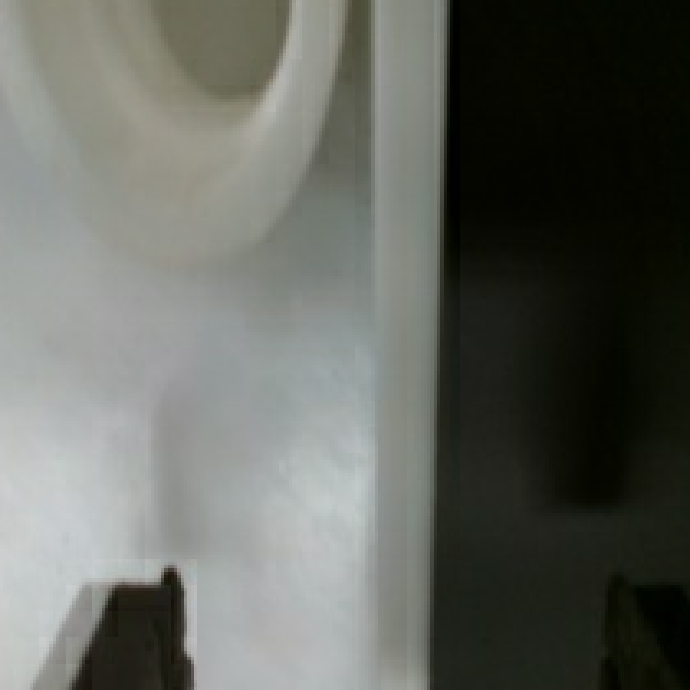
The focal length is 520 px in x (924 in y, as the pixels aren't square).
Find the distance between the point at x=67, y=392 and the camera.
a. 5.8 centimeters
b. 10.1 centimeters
b.
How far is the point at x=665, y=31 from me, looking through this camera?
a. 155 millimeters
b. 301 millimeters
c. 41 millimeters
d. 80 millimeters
d.
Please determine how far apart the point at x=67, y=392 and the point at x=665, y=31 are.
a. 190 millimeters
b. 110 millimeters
b.
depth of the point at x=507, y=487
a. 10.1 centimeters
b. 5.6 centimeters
a.
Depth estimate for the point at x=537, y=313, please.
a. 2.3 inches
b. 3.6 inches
b.
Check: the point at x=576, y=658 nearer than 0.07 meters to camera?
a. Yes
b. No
b.
